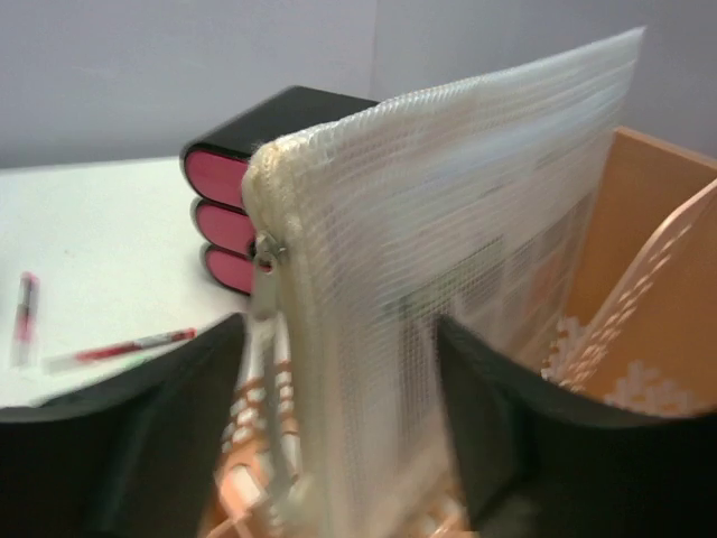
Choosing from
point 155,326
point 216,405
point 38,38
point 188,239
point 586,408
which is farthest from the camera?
point 38,38

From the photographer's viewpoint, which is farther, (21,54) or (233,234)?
(21,54)

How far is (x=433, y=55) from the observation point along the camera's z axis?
2.016ft

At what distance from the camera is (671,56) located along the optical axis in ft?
0.994

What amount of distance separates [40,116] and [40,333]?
0.445m

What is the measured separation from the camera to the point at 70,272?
1.751ft

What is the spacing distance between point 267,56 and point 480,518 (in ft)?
2.664

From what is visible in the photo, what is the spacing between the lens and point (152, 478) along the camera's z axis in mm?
80

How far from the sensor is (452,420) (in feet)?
0.392

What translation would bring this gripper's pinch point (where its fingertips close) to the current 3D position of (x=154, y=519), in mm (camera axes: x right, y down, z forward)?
(-32, 29, -68)

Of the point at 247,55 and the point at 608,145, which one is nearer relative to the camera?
the point at 608,145

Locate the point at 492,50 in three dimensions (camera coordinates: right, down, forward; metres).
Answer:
(0.150, -0.252, 0.489)

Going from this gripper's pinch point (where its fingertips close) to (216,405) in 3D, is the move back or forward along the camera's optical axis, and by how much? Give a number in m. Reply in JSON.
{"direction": "back", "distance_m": 0.035}

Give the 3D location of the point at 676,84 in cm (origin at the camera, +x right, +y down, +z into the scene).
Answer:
(22.2, -13.3, 30.3)

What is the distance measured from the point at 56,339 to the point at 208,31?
0.532 metres

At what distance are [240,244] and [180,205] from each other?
0.252 m

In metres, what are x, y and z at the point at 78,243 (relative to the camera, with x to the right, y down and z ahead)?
(-0.371, -0.042, 0.576)

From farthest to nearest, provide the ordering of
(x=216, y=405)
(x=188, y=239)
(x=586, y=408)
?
(x=188, y=239), (x=216, y=405), (x=586, y=408)

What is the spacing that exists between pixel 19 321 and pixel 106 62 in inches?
17.61

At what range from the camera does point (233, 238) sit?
0.462 metres

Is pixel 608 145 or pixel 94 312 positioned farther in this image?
pixel 94 312

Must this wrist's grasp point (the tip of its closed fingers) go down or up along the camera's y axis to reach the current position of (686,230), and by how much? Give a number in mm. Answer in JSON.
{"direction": "up", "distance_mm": 40}

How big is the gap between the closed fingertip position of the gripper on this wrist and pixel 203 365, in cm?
5.5

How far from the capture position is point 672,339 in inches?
10.60

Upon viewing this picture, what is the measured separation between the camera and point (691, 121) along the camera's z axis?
297 mm

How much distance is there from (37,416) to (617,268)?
0.308 meters

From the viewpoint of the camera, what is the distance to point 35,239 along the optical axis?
1.901 ft
